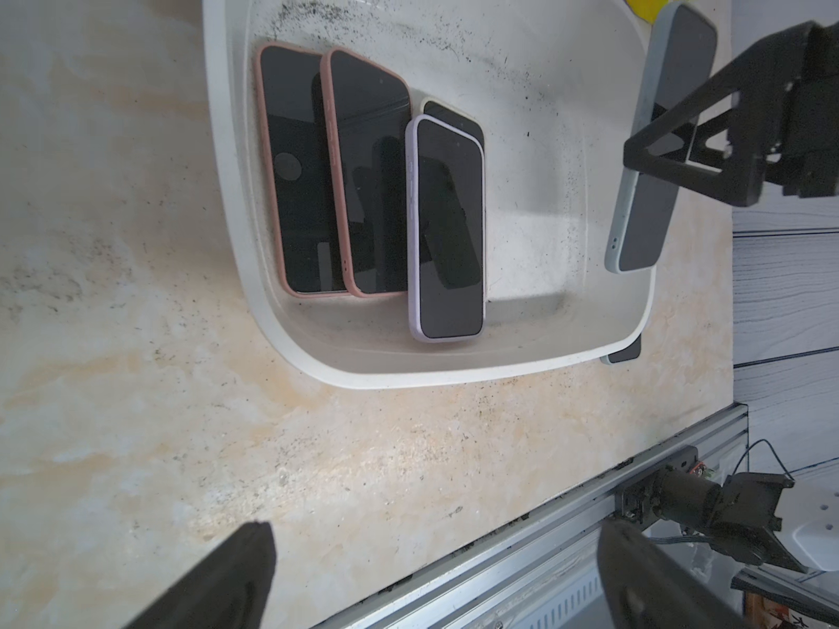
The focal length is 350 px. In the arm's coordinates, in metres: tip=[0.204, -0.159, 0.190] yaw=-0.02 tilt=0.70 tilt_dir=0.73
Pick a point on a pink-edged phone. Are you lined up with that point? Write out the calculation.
Pink-edged phone: at (289, 82)
Going straight down, the gripper lands at: (289, 402)
Gap right in the picture ≈ -0.005 m
Gap up in the picture ≈ 0.187 m
Picture right, in the arm's axes = (cos(yaw), sin(yaw)) = (cos(-0.02), sin(-0.02)) = (1.000, -0.020)
Picture up, in the arm's axes = (-sin(yaw), cos(yaw)) = (0.020, 1.000)
Move = gap right · picture right + gap up · picture up = -0.005 · (1.000, -0.020) + 0.187 · (0.020, 1.000) = (-0.001, 0.187) m
New position = tip + move = (0.204, -0.159) + (-0.001, 0.187) = (0.203, 0.028) m
Distance to move = √((-0.001)² + 0.187²) = 0.187 m
Lined up (within 0.02 m)? 0.187 ≥ 0.02, so no
